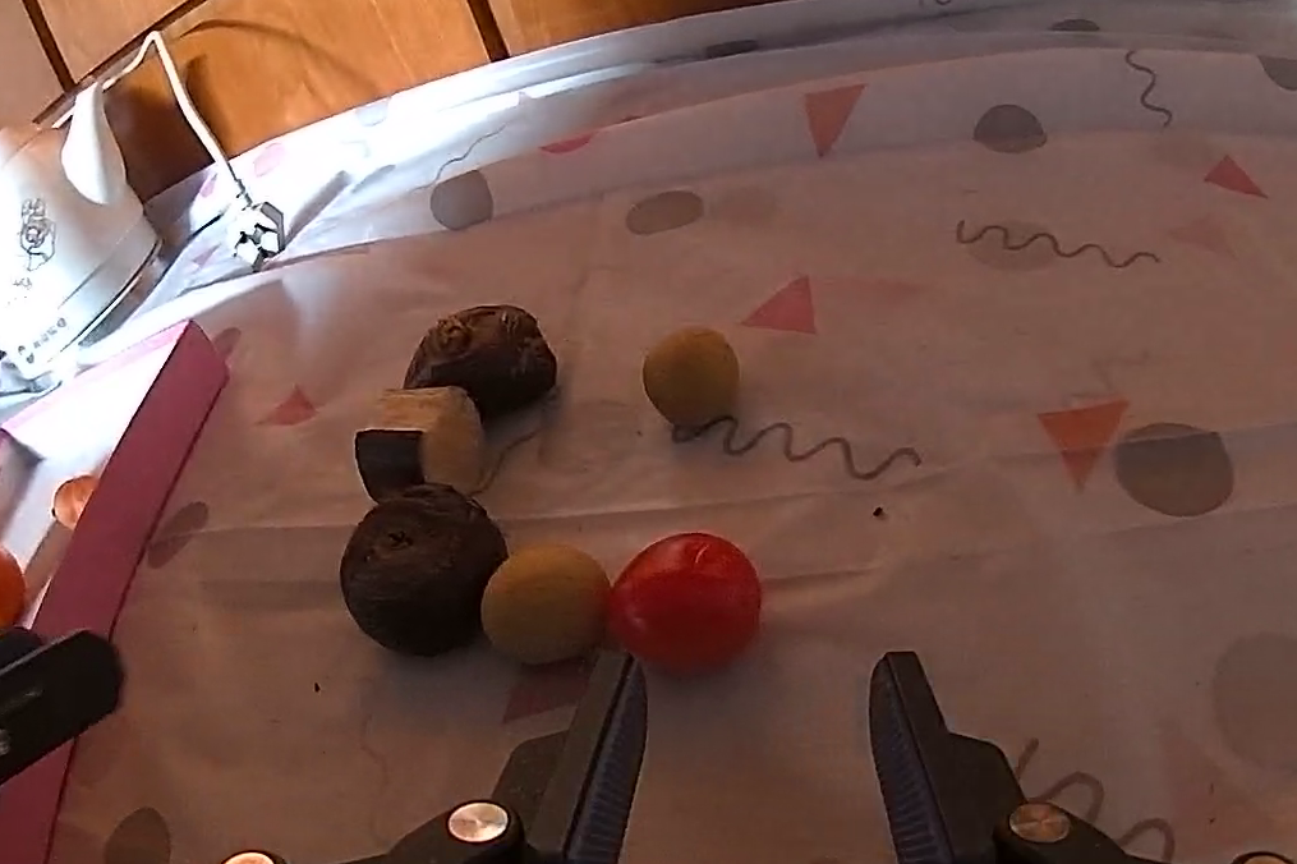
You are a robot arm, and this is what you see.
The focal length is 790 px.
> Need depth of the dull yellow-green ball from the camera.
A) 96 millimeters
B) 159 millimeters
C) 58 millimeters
B)
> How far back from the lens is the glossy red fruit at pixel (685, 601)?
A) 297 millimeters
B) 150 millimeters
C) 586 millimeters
B)
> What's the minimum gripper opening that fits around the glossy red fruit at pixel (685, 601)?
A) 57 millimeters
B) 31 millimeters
B)
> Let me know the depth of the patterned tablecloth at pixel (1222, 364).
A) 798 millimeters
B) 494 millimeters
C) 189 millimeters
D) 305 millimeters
C)
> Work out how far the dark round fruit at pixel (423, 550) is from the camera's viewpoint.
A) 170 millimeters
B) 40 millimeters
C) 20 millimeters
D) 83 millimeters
A)
